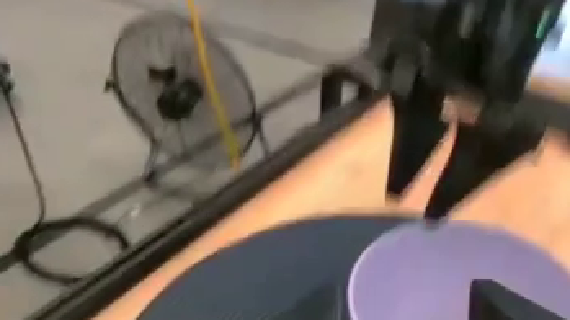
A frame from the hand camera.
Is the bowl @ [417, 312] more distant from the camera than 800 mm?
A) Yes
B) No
B)
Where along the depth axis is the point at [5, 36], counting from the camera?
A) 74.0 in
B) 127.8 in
B)
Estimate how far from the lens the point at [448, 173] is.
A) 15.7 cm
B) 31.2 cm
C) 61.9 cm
B)
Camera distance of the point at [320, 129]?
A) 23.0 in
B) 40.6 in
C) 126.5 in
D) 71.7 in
A)
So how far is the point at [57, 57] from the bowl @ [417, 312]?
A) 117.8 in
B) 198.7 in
A)
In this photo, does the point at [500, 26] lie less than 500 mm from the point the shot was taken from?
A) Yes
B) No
A)
